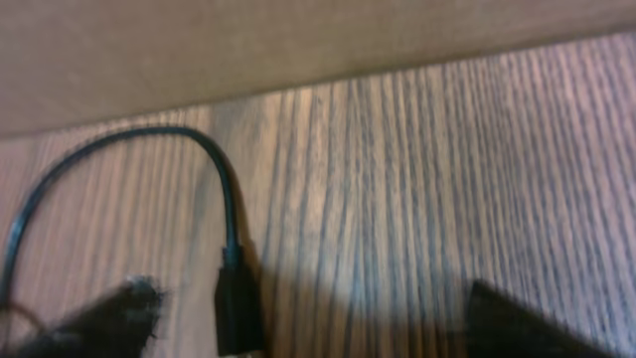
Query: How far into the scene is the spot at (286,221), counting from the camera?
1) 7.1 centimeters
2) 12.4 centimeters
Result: 2
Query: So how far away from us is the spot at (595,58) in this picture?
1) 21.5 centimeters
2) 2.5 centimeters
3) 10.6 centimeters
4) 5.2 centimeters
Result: 3
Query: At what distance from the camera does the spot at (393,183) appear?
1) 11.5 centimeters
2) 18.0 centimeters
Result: 1
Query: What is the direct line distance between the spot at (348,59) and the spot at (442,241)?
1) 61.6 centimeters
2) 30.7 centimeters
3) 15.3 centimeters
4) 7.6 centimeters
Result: 4
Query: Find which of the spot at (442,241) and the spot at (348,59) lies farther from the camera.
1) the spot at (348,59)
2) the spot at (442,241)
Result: 1
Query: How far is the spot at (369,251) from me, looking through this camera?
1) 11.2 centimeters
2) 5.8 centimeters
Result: 1
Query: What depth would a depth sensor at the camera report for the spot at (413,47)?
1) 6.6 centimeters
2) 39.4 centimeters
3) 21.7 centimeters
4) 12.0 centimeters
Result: 4
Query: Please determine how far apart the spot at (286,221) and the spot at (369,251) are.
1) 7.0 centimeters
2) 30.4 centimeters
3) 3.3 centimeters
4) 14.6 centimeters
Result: 3
